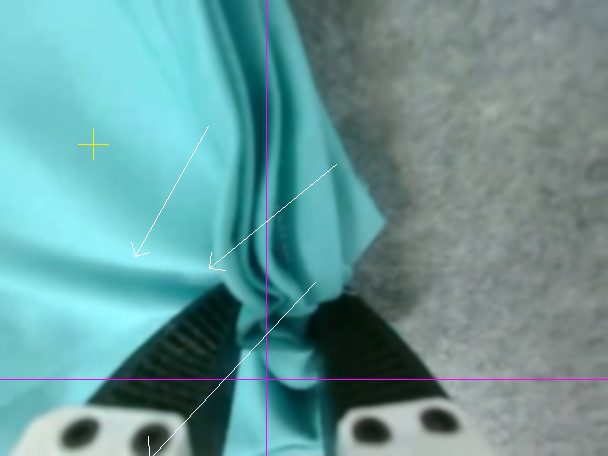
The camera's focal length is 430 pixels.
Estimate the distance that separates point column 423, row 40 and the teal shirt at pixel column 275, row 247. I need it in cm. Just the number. 5.8
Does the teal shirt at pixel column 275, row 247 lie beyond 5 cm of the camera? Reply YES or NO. YES.
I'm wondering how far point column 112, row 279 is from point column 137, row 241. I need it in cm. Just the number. 1.6
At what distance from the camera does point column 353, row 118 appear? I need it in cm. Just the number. 9.5
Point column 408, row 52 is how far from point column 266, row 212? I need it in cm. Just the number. 4.7
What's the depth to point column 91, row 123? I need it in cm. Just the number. 9.6
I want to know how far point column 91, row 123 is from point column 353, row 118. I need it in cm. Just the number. 5.8
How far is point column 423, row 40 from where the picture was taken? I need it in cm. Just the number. 8.6
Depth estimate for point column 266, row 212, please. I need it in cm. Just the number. 10.4
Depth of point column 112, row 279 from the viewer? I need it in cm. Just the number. 12.0
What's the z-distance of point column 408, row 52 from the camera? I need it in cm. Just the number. 8.7
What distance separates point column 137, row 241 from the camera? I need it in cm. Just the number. 11.3
